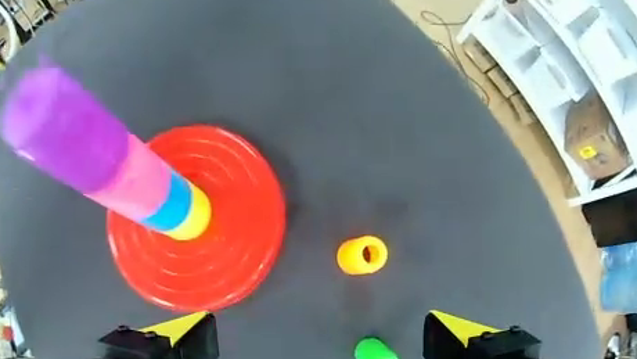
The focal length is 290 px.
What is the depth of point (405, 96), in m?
0.311
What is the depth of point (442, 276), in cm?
27.8
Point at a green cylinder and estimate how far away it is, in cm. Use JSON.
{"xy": [374, 355], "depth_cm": 21.8}
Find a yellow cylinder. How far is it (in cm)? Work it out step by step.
Location: (359, 254)
Endpoints: (362, 236), (362, 273)
Size in pixels = 273 - 236 = 37 px
True size ≈ 2.8 cm
Distance = focal length * true size / size in pixels = 290 * 2.8 / 37 = 21.9 cm
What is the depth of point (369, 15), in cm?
32.9
